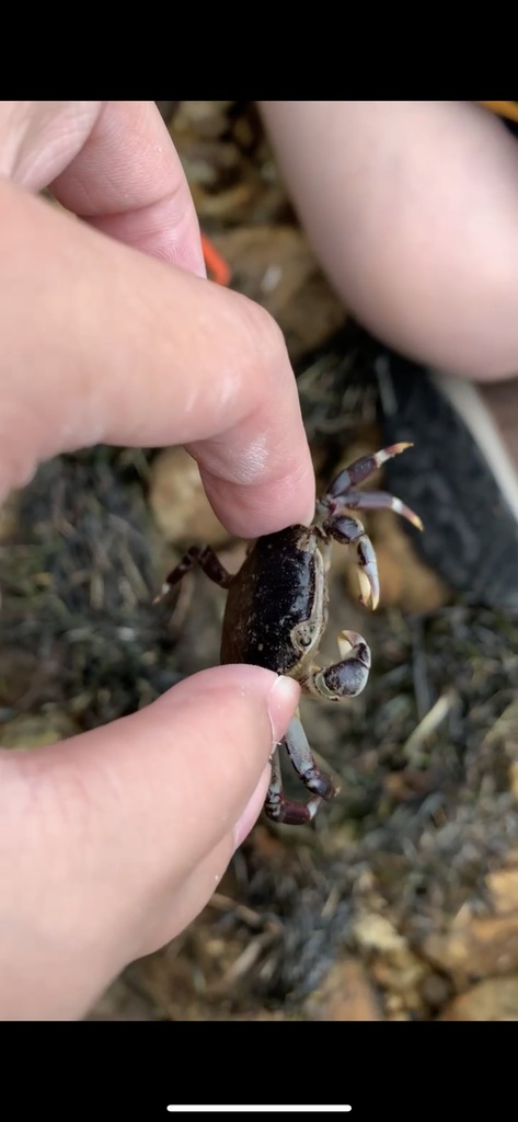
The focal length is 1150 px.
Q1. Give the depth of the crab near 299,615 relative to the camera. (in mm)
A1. It's about 149 millimeters away.

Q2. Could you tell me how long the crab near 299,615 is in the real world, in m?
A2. close to 0.048 meters

